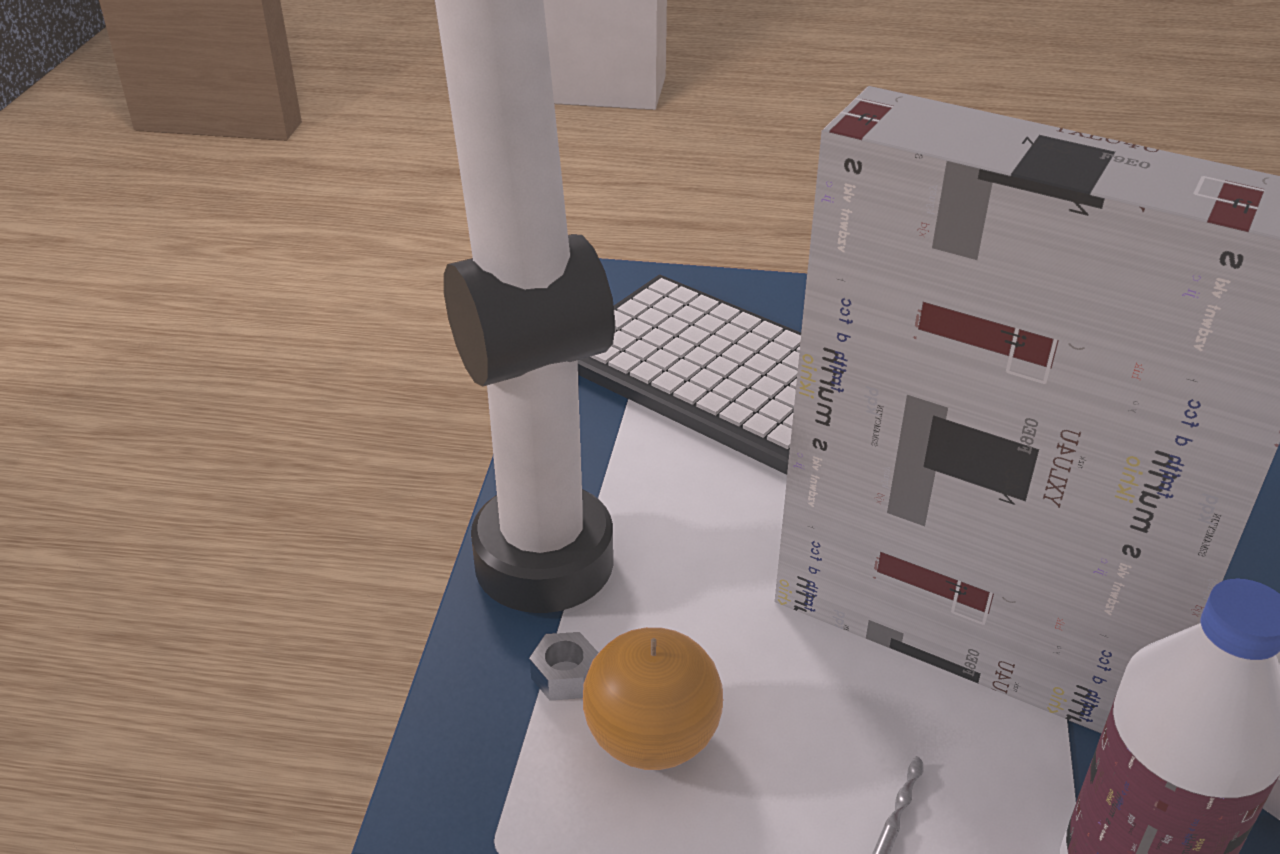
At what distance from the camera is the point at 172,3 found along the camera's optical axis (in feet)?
8.011

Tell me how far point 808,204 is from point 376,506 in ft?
3.593

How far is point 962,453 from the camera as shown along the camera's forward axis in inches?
23.54

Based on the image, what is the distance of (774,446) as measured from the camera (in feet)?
2.667

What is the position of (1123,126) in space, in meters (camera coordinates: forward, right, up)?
(2.664, 1.025, 0.637)

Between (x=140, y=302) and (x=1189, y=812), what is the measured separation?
77.57 inches

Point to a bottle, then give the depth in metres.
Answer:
(1189, 736), 0.488 metres

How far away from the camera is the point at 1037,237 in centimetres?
51.8

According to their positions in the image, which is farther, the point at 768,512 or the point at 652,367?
the point at 652,367

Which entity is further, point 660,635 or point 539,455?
point 539,455

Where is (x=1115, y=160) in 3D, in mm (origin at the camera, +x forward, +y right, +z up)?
(518, 196, 110)

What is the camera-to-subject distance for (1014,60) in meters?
2.939

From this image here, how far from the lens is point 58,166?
250.9 cm

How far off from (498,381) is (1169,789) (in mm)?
350

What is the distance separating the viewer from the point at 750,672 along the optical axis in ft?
2.244

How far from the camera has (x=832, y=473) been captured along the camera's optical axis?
64.7cm

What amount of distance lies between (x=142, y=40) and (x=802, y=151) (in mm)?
1340

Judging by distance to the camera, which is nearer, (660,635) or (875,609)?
(660,635)
